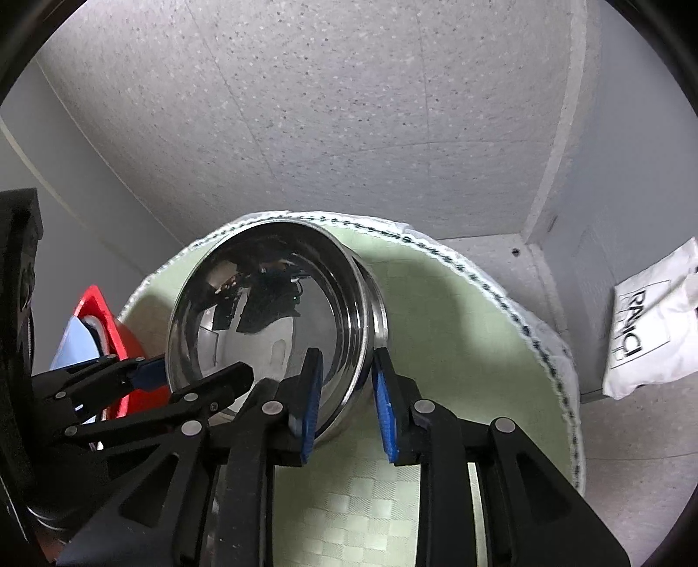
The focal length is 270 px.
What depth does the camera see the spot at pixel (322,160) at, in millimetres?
870 mm.
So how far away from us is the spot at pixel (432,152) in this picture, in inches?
32.1 in.
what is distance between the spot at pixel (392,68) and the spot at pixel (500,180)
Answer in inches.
24.4 in.
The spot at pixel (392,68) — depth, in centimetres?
55.2 cm.
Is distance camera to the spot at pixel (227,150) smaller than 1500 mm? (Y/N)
Y.
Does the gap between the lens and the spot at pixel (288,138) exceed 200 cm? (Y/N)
N.
